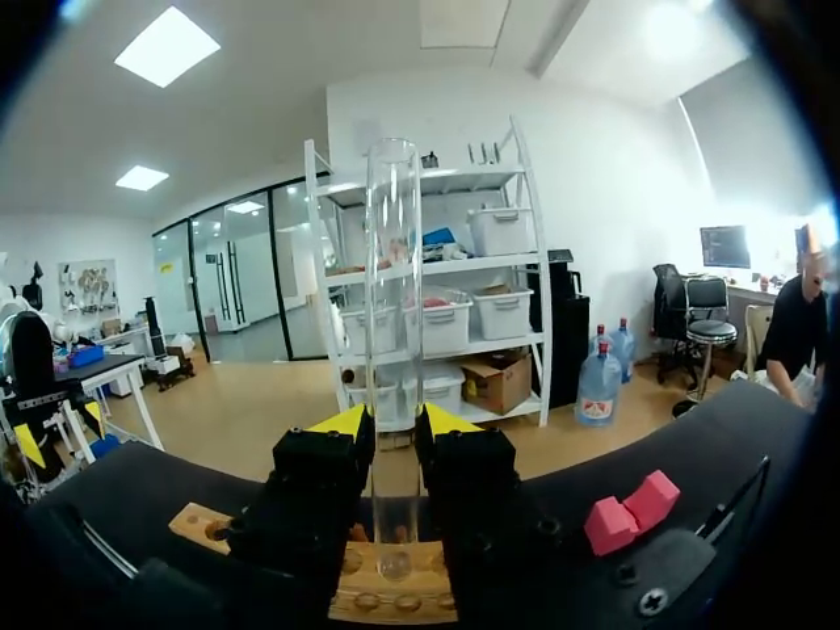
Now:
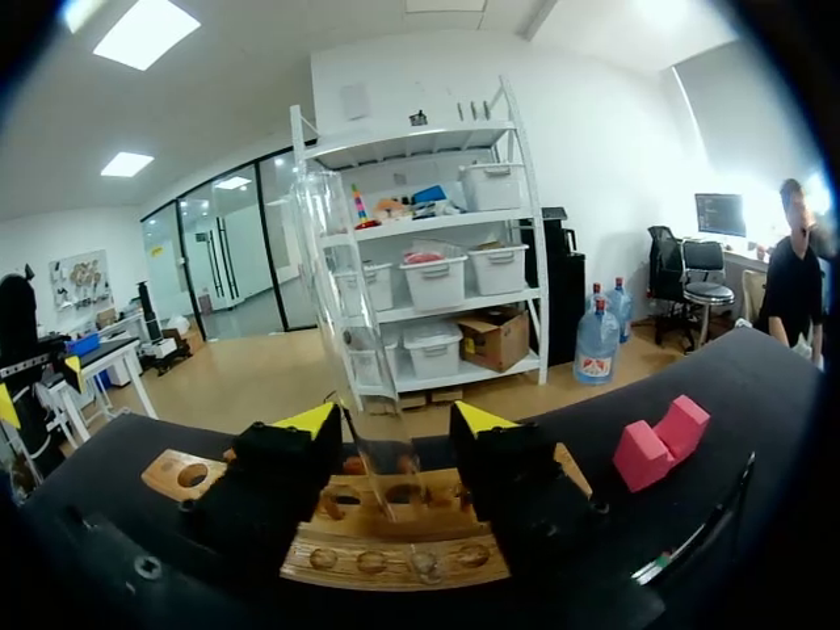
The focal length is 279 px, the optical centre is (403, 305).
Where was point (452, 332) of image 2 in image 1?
[454, 375]
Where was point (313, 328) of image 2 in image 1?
[318, 359]
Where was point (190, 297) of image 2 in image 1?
[197, 316]
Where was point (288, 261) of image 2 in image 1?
[295, 290]
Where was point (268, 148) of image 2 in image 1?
[281, 177]
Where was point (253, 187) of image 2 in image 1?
[265, 213]
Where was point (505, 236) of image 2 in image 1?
[512, 279]
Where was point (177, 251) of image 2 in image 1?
[187, 270]
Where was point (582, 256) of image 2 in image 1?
[586, 299]
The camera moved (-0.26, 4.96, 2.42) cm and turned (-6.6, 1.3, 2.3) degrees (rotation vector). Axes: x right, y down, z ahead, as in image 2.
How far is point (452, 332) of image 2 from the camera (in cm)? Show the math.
Match in image 1: (454, 375)
Lens distortion: small
Without the rotation = (454, 375) rotated by (6.6, -1.3, -2.3) degrees = (449, 340)
Parallax in y = 340 - 332 = 8 px, too small to triangulate
Depth by eye ≈ 146.2 cm
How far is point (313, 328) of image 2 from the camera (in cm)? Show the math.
Match in image 1: (318, 359)
Lens distortion: small
Without the rotation = (318, 359) rotated by (6.6, -1.3, -2.3) degrees = (314, 330)
Parallax in y = 330 - 328 = 2 px, too small to triangulate
Depth by eye ≈ 336.2 cm
